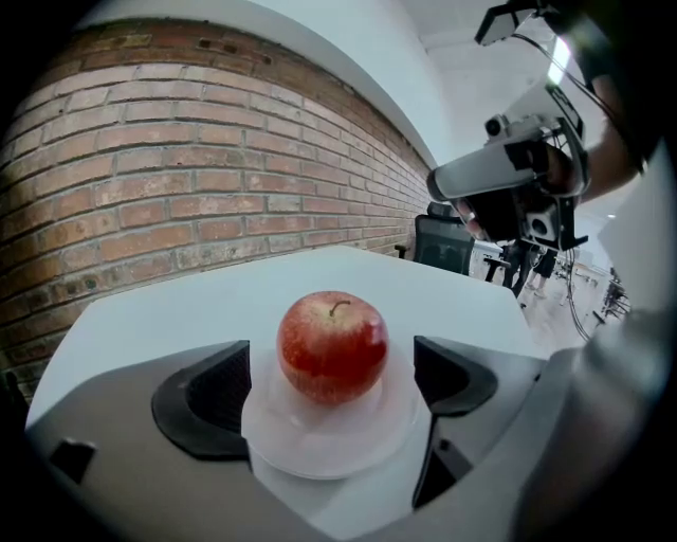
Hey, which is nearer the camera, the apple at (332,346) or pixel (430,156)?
That would be the apple at (332,346).
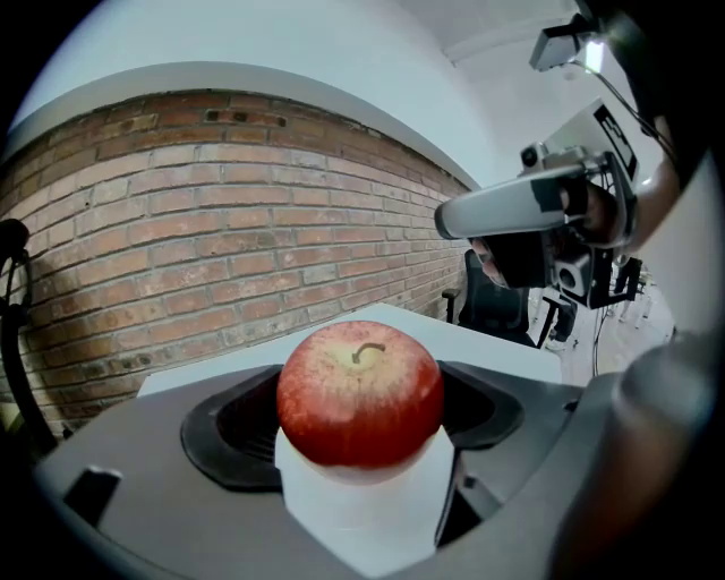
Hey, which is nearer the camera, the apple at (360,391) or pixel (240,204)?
That would be the apple at (360,391).
